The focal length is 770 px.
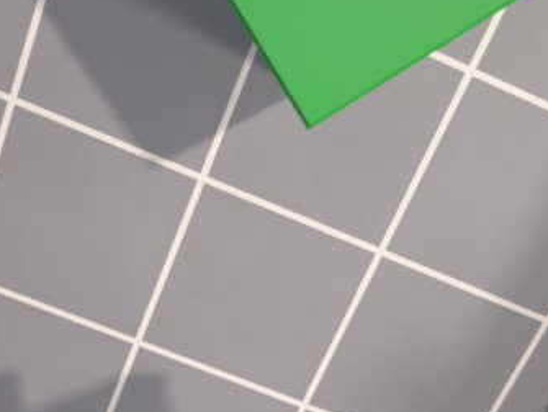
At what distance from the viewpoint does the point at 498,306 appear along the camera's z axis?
16.7 centimetres

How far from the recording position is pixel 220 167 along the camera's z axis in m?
0.160

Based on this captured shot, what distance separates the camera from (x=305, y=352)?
6.72 inches

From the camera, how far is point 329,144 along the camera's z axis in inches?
6.23

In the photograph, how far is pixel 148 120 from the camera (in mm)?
158

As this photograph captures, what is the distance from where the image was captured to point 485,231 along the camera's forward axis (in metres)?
0.163

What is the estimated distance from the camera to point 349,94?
10.8 centimetres

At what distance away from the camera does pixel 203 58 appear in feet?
0.506

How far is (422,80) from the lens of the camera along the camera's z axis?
0.508ft
